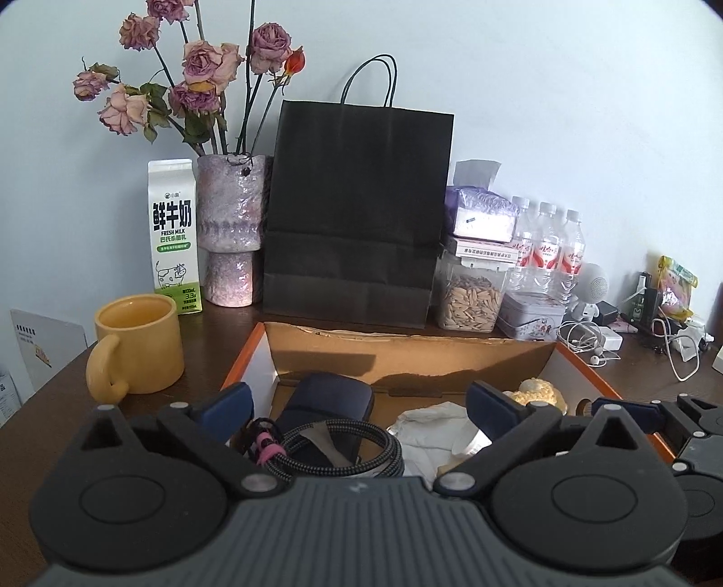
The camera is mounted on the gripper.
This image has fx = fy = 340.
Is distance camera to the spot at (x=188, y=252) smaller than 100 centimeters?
yes

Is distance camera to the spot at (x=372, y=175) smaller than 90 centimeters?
yes

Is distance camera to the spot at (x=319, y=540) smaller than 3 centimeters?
no

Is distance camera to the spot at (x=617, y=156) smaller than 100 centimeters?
yes

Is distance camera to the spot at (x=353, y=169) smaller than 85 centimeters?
yes

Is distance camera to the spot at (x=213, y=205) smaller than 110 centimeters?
yes

